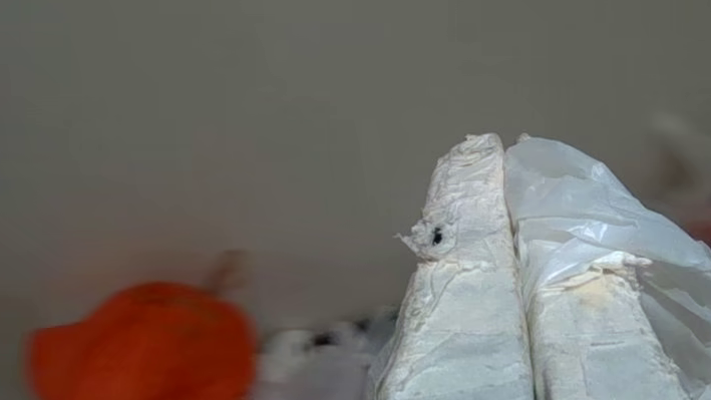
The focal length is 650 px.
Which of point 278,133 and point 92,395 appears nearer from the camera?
point 92,395

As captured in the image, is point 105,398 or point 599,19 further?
point 599,19

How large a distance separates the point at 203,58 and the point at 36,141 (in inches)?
8.26

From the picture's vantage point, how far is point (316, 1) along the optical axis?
769 millimetres

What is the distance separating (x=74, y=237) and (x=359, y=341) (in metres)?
0.393

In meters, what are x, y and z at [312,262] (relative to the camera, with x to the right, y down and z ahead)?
(-0.066, 0.101, 1.068)

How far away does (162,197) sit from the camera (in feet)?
3.012

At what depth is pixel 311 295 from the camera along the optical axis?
1.033 metres

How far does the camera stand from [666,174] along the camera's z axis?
3.152 feet

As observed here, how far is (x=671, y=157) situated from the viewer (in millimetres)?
975

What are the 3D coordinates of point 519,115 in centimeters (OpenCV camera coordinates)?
(28.9, -14.8, 111.2)

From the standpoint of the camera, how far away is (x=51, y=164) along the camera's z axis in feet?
2.697

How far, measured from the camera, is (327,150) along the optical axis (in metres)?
0.970

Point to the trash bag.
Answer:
[670,281]

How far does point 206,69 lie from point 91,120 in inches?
5.73

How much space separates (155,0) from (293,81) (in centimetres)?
21.0

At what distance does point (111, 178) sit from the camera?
2.849 feet
